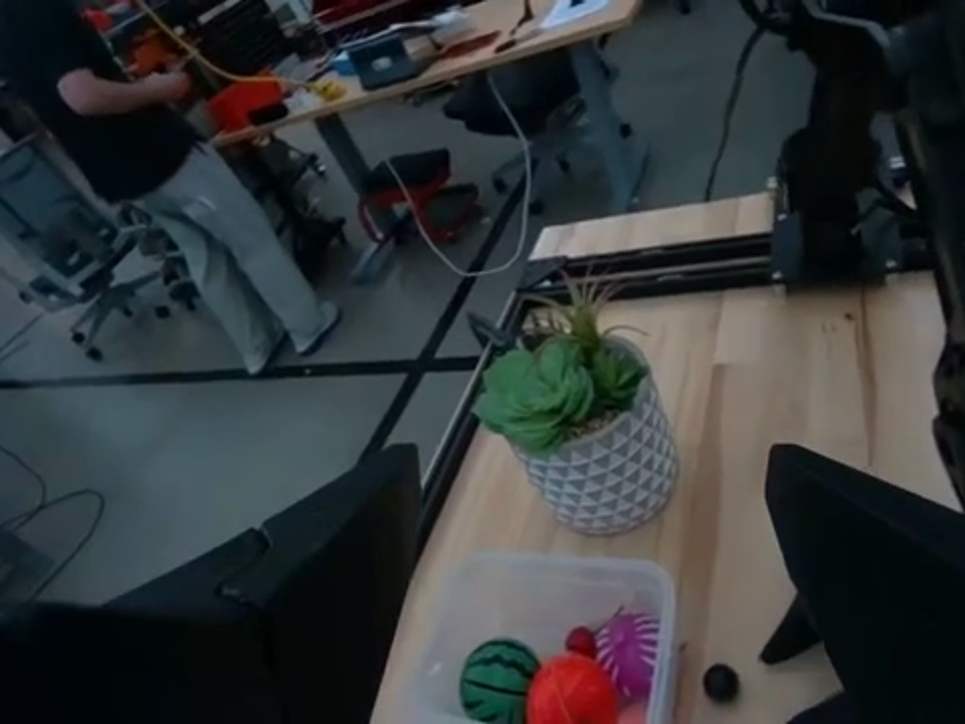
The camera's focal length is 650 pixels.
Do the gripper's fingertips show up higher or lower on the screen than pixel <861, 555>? Higher
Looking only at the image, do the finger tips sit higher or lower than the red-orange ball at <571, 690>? Higher
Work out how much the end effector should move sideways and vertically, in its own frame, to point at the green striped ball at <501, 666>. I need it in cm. left 3.7 and down 29.3
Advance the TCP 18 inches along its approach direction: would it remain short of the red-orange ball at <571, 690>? No
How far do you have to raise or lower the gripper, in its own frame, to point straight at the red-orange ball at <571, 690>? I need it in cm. down 28.1
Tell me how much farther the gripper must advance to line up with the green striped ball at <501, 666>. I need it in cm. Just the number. 25.6
